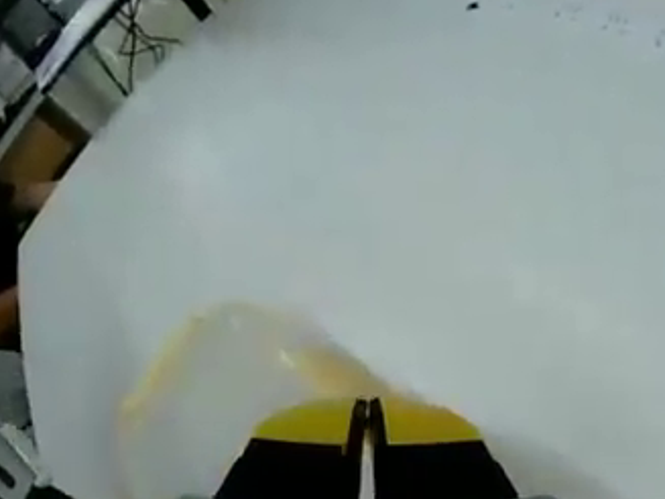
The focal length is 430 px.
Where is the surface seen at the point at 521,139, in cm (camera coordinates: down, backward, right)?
(-6.3, -23.0, 11.1)

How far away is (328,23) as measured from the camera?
412 mm

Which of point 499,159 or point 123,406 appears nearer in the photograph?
point 499,159

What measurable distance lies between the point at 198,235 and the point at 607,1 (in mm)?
379

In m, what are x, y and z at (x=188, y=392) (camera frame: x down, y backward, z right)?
(0.096, -0.267, -0.097)

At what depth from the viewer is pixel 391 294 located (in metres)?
0.228

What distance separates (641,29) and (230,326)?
0.353 metres

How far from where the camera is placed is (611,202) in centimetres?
18.6

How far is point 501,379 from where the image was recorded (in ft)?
0.588

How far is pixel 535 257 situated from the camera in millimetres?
196

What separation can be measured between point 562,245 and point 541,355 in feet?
0.184

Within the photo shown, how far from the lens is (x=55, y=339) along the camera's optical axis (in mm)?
392

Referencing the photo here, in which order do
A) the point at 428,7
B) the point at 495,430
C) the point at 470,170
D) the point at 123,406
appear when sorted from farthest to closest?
1. the point at 428,7
2. the point at 123,406
3. the point at 470,170
4. the point at 495,430

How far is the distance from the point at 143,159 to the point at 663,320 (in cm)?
50.8

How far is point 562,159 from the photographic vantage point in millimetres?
211

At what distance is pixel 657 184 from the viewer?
17.5cm

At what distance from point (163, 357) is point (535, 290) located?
250mm

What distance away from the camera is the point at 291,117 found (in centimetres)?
35.3

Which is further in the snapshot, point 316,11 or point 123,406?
point 316,11

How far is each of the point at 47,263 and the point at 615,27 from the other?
0.668 m

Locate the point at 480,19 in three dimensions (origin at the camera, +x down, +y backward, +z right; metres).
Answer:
(-0.185, -0.298, 0.120)

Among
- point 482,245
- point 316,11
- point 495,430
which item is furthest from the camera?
point 316,11

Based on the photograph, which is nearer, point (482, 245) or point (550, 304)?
point (550, 304)
